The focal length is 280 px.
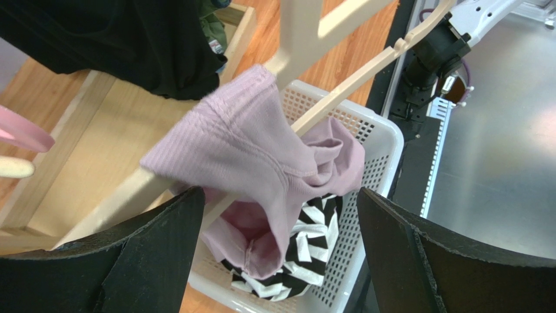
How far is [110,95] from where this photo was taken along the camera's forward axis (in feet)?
1.866

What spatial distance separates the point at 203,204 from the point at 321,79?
0.500 metres

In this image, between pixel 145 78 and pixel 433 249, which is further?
pixel 145 78

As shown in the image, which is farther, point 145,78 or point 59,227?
point 59,227

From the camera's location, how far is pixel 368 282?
48.1 cm

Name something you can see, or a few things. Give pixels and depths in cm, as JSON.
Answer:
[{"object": "basket", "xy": [385, 140], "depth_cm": 46.6}]

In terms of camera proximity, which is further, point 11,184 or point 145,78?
point 11,184

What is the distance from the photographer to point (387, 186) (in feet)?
1.389

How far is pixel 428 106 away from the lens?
1.883 feet

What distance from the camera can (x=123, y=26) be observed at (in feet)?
1.115

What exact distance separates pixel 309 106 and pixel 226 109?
40.4cm

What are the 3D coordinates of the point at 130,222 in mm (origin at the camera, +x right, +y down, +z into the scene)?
(-51, 21, 94)

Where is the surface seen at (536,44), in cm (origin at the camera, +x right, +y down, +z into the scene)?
(62.3, -28.1, 68.5)

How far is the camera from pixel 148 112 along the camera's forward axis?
1.839 ft

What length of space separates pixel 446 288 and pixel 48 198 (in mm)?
643

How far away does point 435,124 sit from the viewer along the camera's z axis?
56.6cm

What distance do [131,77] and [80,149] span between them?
0.196m

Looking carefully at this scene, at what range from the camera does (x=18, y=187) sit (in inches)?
18.50
